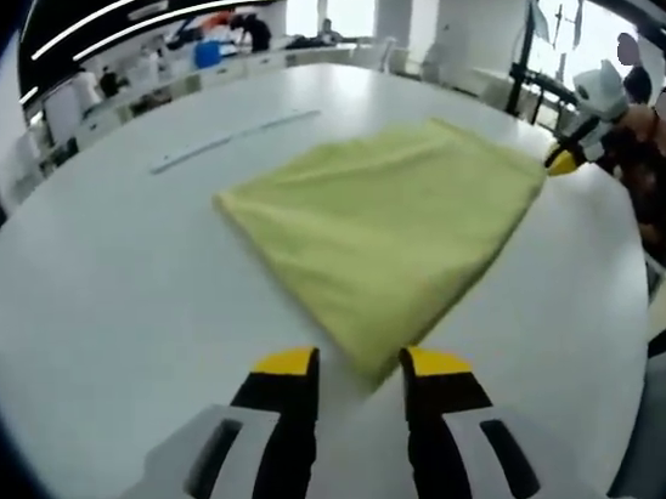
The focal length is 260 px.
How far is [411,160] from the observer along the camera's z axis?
0.842ft

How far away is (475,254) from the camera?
167mm

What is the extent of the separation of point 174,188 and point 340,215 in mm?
196

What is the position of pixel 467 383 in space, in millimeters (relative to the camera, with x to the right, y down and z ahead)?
(48, 50, 76)

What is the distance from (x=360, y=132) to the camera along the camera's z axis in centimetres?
31.7

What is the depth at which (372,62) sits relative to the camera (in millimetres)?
1979

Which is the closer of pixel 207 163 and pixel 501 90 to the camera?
pixel 207 163

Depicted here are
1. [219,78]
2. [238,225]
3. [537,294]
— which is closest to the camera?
[537,294]

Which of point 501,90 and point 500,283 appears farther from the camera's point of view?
point 501,90

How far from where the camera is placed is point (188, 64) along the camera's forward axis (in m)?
1.46

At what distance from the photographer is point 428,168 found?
249 millimetres

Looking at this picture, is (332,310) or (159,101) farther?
(159,101)

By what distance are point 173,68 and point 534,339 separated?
2.43 m

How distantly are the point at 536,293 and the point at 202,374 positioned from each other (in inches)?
8.73

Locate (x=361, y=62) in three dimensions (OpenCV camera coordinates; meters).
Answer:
(0.225, -1.766, 1.969)

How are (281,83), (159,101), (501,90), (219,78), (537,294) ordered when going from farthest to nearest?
(159,101)
(219,78)
(501,90)
(281,83)
(537,294)

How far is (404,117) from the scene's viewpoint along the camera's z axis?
0.37 metres

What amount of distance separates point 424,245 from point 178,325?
0.576 feet

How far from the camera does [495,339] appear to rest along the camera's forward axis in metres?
0.12

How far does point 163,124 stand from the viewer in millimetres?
443

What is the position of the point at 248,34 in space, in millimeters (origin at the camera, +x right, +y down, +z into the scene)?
(-1588, -3660, 3130)

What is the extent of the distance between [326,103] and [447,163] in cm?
27.7

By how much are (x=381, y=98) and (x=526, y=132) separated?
32.1 centimetres
